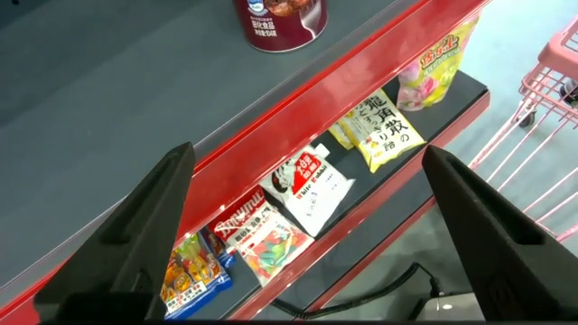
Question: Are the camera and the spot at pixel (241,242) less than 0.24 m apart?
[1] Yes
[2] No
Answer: 2

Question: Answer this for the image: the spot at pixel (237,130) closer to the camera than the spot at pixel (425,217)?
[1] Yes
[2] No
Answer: 1

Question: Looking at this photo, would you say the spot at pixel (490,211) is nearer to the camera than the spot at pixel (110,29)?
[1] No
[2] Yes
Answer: 2

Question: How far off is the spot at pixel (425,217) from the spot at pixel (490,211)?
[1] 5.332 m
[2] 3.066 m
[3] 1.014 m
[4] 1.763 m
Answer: 3

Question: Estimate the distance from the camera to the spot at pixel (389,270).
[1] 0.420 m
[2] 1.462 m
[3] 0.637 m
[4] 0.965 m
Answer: 4

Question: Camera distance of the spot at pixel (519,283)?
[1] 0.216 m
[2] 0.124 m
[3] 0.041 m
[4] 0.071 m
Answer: 4

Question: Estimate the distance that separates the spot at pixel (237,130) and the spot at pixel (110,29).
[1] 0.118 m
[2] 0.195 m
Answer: 2

